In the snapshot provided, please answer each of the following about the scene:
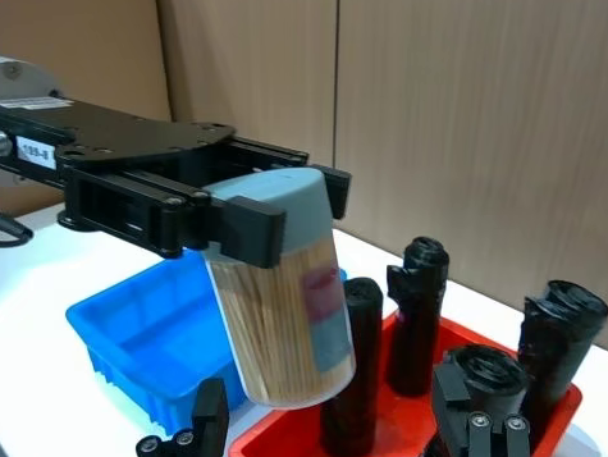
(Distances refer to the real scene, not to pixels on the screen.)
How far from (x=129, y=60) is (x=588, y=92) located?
28.25 inches

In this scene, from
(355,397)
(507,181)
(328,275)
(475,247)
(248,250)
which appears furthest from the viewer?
(475,247)

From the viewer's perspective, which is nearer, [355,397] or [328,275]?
[328,275]

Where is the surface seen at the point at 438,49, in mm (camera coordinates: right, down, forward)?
(151, -202, 561)

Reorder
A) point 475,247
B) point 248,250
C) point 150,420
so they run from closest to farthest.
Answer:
point 248,250, point 150,420, point 475,247

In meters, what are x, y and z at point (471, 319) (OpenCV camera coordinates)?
(0.201, 0.109, 0.598)

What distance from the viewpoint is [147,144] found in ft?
0.611

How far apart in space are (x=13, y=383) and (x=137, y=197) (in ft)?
1.535

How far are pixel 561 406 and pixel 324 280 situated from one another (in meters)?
0.317

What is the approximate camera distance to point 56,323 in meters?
0.592

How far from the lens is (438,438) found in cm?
34.5

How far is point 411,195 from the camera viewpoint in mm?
663

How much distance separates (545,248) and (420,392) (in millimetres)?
222

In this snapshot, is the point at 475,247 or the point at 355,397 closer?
the point at 355,397

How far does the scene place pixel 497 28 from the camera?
50.7 cm

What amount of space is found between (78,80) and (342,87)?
1.465 ft

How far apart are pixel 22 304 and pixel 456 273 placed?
548 millimetres

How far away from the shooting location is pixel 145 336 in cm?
56.2

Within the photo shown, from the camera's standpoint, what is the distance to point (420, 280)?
426mm

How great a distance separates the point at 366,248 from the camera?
2.354 ft

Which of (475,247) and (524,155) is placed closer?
(524,155)

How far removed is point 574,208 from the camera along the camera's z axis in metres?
0.520

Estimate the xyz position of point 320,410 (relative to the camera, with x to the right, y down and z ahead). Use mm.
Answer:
(14, 154, 426)
